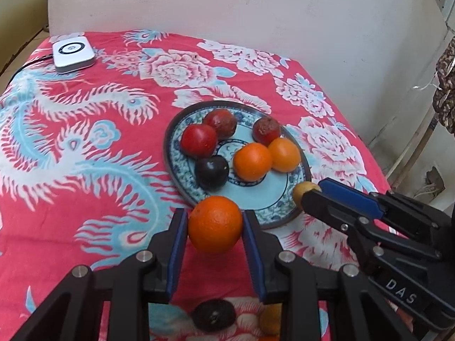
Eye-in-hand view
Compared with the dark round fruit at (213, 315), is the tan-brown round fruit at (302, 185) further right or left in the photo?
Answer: right
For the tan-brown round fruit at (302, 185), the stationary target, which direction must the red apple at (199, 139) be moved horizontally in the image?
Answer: right
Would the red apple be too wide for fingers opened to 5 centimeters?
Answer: no
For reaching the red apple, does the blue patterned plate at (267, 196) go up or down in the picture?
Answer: up
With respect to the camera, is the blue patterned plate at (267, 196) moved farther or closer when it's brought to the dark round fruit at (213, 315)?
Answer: closer
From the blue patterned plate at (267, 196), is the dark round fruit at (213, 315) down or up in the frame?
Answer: down
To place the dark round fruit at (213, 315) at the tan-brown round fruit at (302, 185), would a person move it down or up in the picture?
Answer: up
